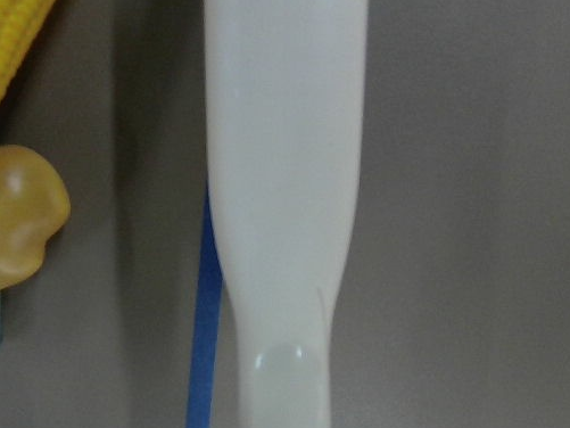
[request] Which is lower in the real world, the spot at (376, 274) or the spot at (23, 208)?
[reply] spot at (376, 274)
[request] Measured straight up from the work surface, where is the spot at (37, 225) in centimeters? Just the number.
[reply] 2.0
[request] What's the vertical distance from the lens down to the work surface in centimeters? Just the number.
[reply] 20.9
